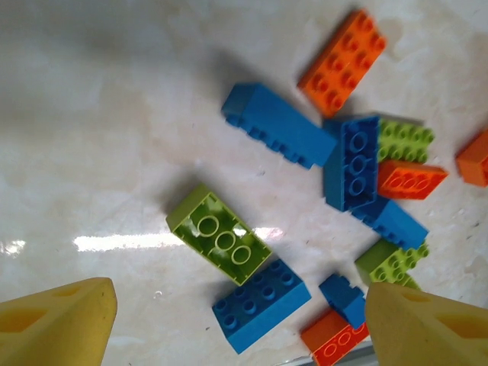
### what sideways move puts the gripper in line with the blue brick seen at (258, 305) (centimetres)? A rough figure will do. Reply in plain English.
Should be 1 cm right.

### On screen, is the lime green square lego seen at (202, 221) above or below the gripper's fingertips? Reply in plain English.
The lime green square lego seen at (202, 221) appears above the gripper's fingertips in the image.

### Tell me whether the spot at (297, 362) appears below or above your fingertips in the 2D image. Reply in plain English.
The spot at (297, 362) appears below the fingertips in the 2D image.

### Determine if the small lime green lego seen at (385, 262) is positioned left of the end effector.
no

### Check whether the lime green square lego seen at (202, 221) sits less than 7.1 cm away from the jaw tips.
no

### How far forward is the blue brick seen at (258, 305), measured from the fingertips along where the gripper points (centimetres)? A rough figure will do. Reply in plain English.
The blue brick seen at (258, 305): 8 cm.

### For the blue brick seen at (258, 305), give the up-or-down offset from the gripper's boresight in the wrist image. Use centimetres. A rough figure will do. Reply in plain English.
Roughly 9 cm down.

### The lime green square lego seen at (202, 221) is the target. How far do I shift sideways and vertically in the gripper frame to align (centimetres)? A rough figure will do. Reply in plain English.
Move 2 cm left and 3 cm down.

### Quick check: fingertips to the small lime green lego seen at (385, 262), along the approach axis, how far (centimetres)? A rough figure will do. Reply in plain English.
Close to 13 cm.

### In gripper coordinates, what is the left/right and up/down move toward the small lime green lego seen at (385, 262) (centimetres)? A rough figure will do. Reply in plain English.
The gripper should go 12 cm right and 10 cm down.

